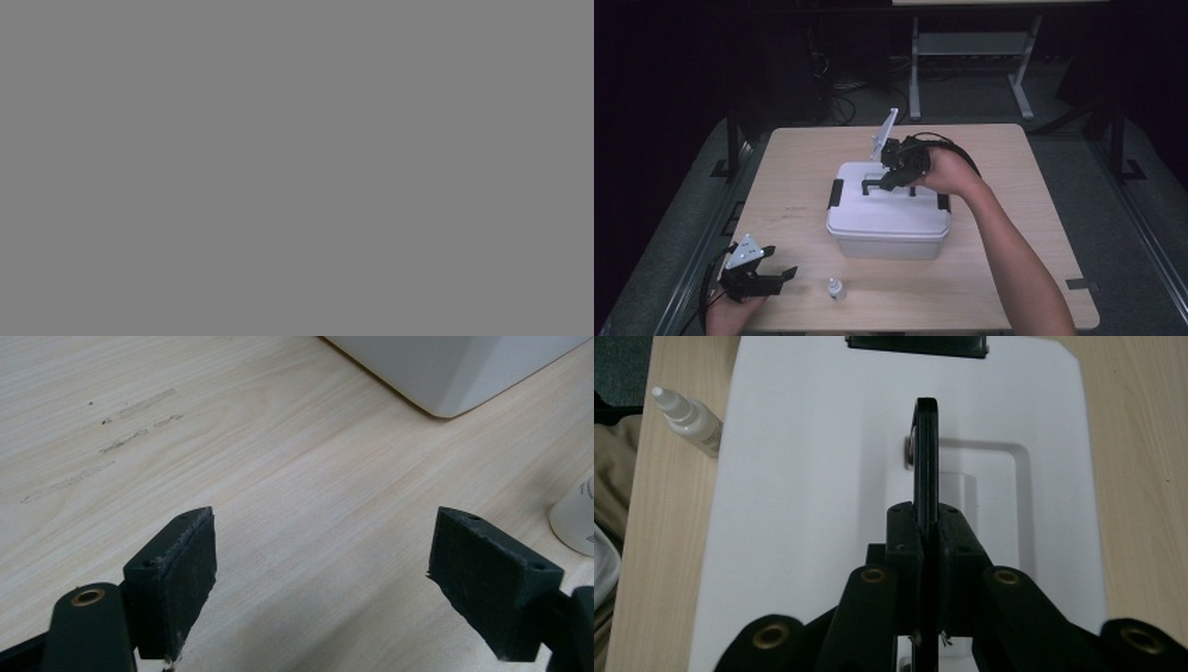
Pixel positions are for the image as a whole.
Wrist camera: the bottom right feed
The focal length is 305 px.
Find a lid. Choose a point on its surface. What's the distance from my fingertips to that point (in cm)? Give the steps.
Where the fingertips would meet: pixel (914, 527), depth ≈ 11.2 cm
Lid: pixel (672, 403), depth ≈ 20.7 cm
Ahead = object depth − fingertip depth = 20.7 − 11.2 = 9.5 cm
Right of the fingertips ≈ -15.9 cm
Down from the fingertips ≈ -7.8 cm
Distance = √(ahead² + right² + down²) = √(9.5² + (-15.9)² + (-7.8)²) = 20.1 cm
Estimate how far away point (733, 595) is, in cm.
11.3
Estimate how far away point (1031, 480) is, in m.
0.150
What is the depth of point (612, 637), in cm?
24.0
